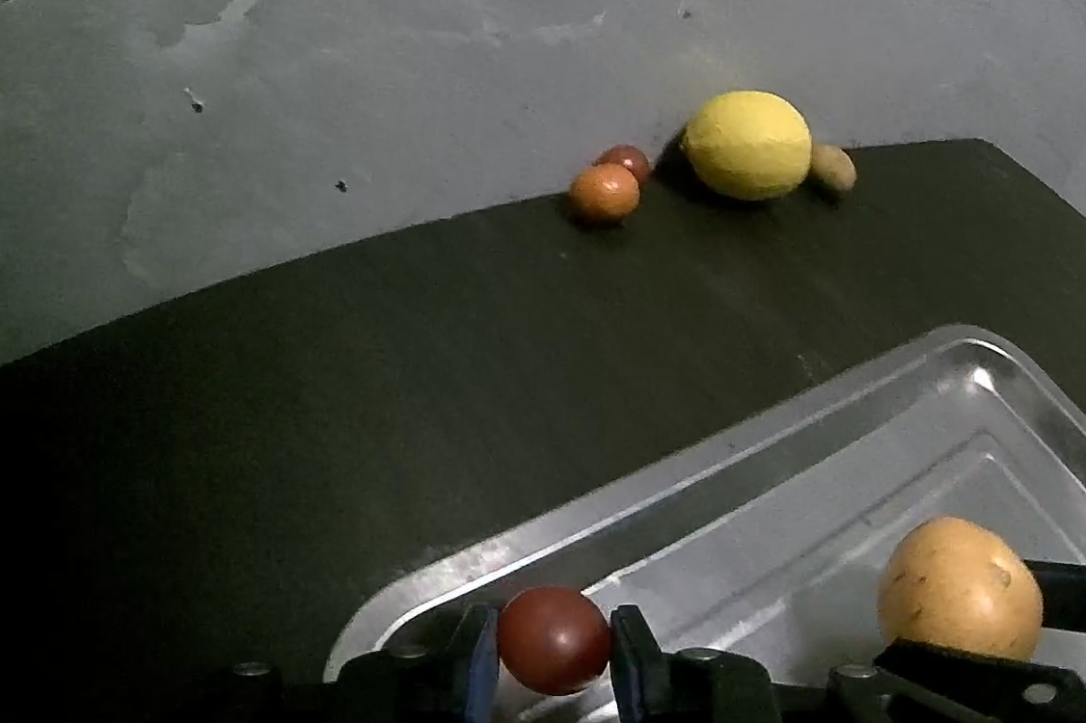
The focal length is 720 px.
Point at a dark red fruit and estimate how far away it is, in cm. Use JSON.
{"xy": [554, 641], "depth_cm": 12.9}
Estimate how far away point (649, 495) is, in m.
0.193
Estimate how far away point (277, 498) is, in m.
0.192
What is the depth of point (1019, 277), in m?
0.315
